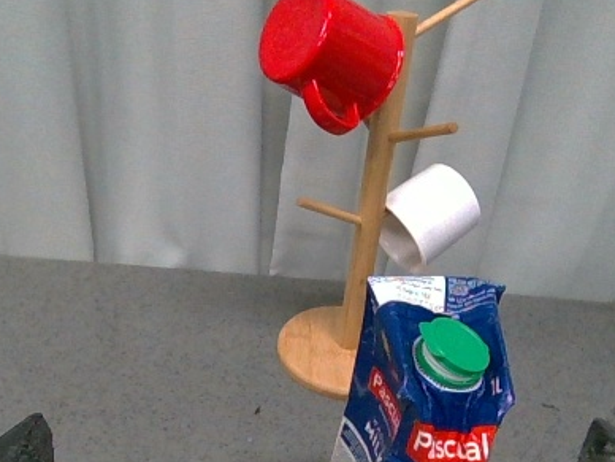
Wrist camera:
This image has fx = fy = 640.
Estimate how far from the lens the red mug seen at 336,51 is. 15 in.
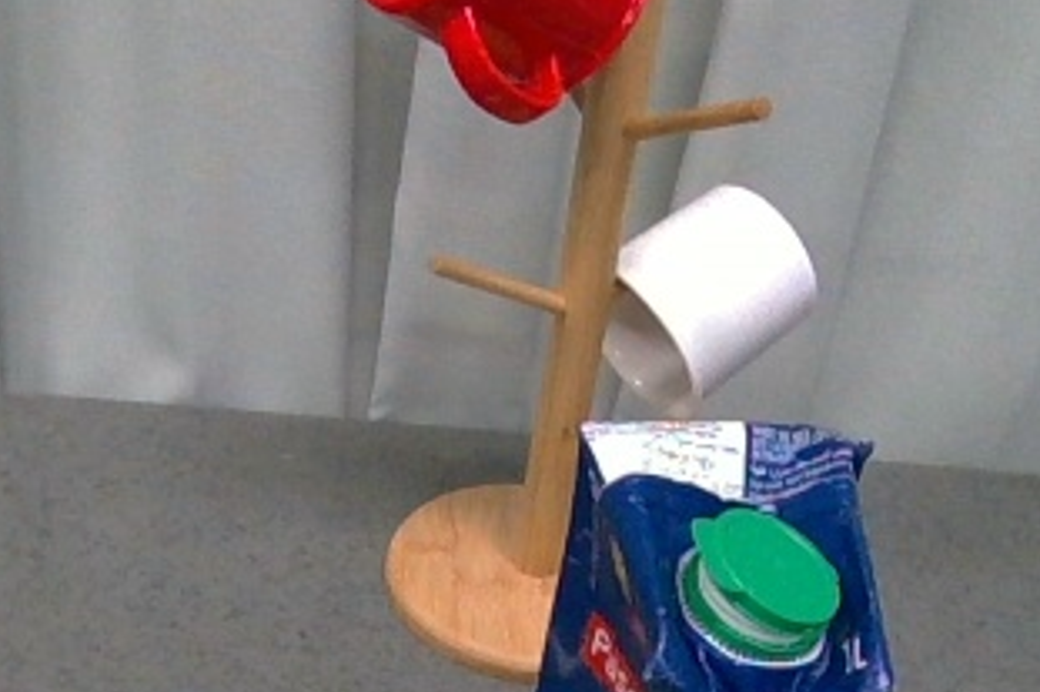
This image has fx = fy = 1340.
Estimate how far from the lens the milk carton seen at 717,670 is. 11 in.
